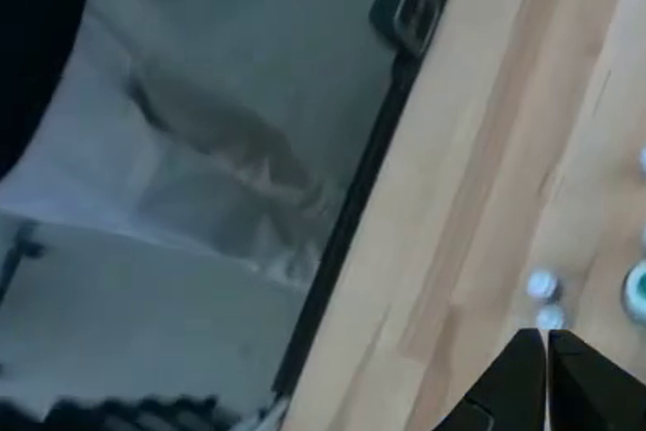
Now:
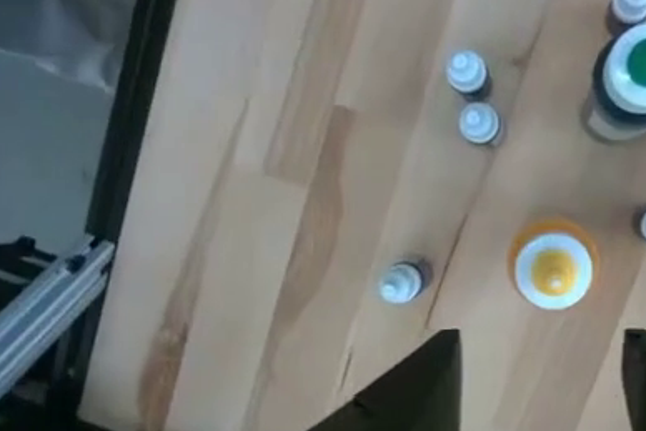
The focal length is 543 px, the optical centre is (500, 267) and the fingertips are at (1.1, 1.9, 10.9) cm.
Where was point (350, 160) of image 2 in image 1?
[458, 344]
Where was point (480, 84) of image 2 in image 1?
[550, 293]
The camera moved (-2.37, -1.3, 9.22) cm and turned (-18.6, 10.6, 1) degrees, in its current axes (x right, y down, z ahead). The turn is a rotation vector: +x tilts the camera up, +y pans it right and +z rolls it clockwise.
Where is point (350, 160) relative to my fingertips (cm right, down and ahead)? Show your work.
Same point in image 1: (458, 344)
Lens distortion: small
Corrected for the turn = (458, 344) rotated by (18.6, -10.6, -1) degrees = (353, 167)
Parallax in y = 167 - 160 = 7 px, too small to triangulate
Depth ~ 28.1 cm
Right of the camera = (x - centre x) * depth / focal length = (350 - 500) * 28.1 / 543 = -7.8 cm
Down from the camera = (y - centre y) * depth / focal length = (160 - 267) * 28.1 / 543 = -5.5 cm
Offset = (right, down, depth) - fingertips = (-7.8, -5.5, 28.1) - (1.1, 1.9, 10.9) = (-8.9, -7.4, 17.2) cm
Between the fingers? no
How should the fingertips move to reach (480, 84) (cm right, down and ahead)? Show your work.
Same point in image 1: (550, 293)
Lens distortion: small
Corrected for the turn = (550, 293) rotated by (18.6, -10.6, -1) degrees = (447, 112)
Parallax in x = 447 - 480 = -33 px
Pixels from centre = 447 - 500 = -53 px
Depth = (focal length * move right - pixels from centre * move ahead) / parallax = (543 * (-2.37) - (-53) * 9.22) / (-33) = (-1286.91 - (-488.66)) / (-33) = -798.25 / (-33) = 24.2 cm
Right of the camera = (x - centre x) * depth / focal length = (480 - 500) * 24.2 / 543 = -0.9 cm
Down from the camera = (y - centre y) * depth / focal length = (84 - 267) * 24.2 / 543 = -8.2 cm
Offset = (right, down, depth) - fingertips = (-0.9, -8.2, 24.2) - (1.1, 1.9, 10.9) = (-2.0, -10.1, 13.3) cm
Between the fingers? no
